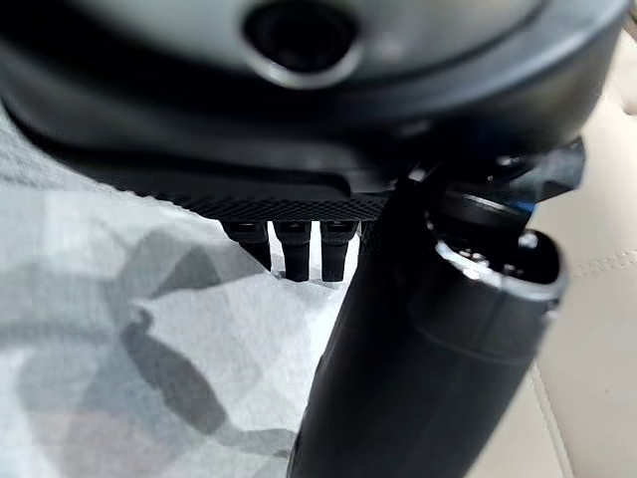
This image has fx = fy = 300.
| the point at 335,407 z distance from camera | 0.079 metres |
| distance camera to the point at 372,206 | 0.083 metres |
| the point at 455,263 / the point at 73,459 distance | 0.151 metres |
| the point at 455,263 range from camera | 0.060 metres |
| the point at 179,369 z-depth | 0.143 metres |
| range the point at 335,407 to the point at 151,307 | 0.109 metres |
